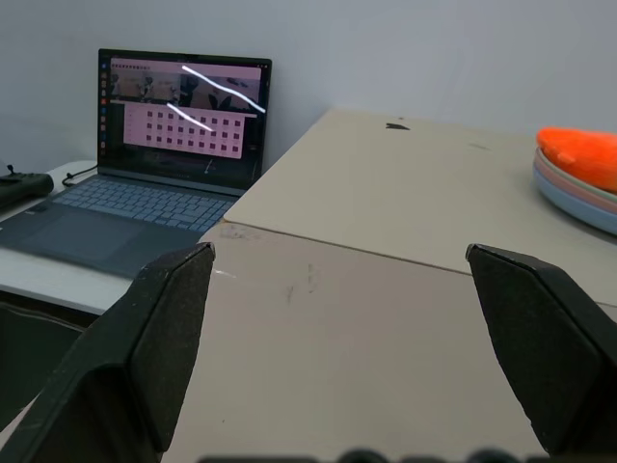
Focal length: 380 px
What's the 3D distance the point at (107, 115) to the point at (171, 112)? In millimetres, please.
130

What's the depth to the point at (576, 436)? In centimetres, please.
6.4

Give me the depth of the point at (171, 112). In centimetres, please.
66.1

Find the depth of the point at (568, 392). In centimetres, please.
6.5

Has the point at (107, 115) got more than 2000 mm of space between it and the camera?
no

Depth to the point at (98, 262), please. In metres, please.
0.468

